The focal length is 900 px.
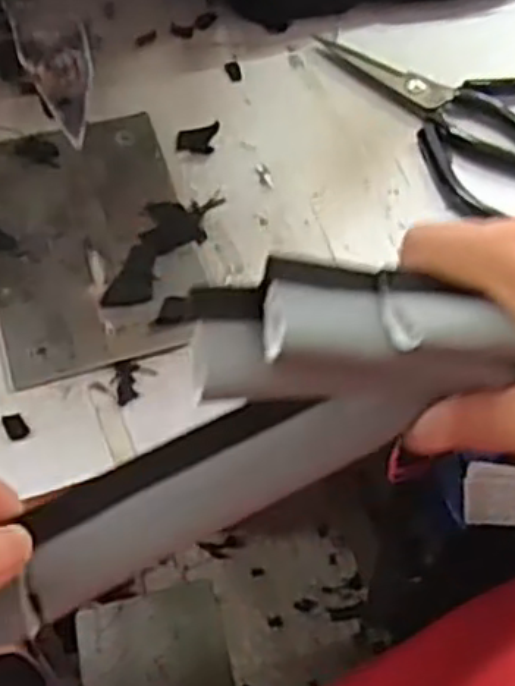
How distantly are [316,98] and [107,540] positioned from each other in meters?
0.281

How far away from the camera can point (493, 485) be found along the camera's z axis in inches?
24.04

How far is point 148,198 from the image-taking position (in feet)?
1.430

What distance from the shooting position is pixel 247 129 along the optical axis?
1.518 ft

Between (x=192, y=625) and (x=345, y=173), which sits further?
(x=192, y=625)

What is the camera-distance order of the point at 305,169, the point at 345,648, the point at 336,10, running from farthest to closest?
the point at 345,648 → the point at 336,10 → the point at 305,169

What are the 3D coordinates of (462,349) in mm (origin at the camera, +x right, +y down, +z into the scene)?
(59, 2, 258)

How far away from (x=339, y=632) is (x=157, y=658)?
29.7 centimetres

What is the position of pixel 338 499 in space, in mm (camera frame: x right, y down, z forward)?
(95, 183, 1069)

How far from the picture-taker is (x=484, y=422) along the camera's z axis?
28.3 cm

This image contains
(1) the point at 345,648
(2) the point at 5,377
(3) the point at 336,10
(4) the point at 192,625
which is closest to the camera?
(2) the point at 5,377

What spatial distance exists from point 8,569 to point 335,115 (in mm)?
299

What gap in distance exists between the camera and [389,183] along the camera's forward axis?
44.7 centimetres

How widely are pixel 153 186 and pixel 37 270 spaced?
2.79 inches

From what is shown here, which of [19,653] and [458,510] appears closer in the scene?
[458,510]

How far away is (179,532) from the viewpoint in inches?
11.66

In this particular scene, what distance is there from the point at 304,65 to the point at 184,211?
12.5 cm

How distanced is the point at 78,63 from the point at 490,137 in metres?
0.263

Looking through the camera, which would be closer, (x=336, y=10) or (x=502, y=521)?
(x=336, y=10)

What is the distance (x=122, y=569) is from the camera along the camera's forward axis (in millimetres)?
290

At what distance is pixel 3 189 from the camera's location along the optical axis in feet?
1.432

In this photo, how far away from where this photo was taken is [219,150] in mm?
455

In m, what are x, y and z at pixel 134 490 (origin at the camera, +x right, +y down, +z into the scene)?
(-0.039, 0.046, 0.289)
